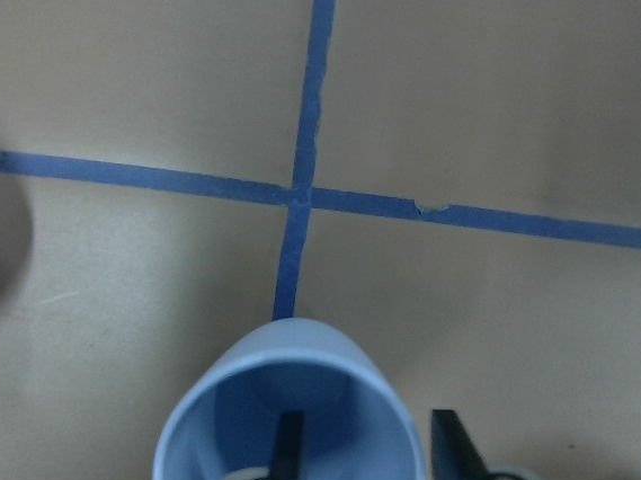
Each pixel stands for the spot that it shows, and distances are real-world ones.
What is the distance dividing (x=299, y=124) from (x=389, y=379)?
5.10 inches

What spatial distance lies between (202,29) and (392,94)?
0.09m

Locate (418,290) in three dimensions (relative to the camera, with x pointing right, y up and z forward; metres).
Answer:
(0.047, -0.024, 0.251)

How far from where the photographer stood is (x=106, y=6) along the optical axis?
0.24m

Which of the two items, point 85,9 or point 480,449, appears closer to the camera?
point 85,9

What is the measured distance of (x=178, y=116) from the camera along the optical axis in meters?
0.24

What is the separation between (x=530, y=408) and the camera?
0.26 m

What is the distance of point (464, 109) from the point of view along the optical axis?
0.24 m

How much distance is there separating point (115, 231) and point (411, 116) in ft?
0.49

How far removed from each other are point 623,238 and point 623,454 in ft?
0.36

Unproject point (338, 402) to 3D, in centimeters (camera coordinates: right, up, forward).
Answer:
(0.9, -7.7, 24.5)

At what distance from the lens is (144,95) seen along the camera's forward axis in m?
0.24

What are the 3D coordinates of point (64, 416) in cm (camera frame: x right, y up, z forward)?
(-12.4, -8.6, 25.3)

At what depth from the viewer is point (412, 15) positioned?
240mm

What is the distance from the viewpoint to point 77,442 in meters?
0.25

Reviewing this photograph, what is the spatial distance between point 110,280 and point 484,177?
0.18 m

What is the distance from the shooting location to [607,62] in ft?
0.80

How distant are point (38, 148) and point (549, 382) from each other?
0.27m

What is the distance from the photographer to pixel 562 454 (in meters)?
0.26
